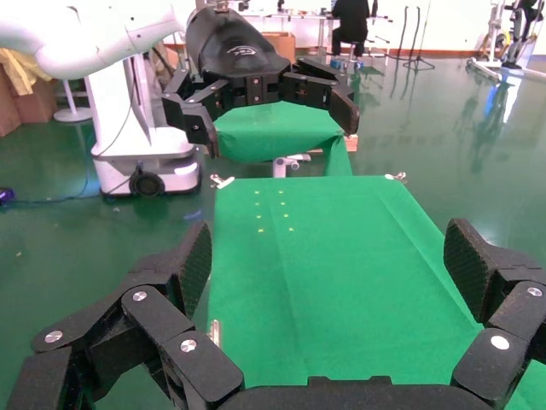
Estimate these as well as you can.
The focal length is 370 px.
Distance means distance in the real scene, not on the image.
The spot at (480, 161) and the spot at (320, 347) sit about 2.32 meters from each other.
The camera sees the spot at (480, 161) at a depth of 2.44 meters.
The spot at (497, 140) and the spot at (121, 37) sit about 2.91 meters from each other.
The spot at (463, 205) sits 2.01 meters from the camera.
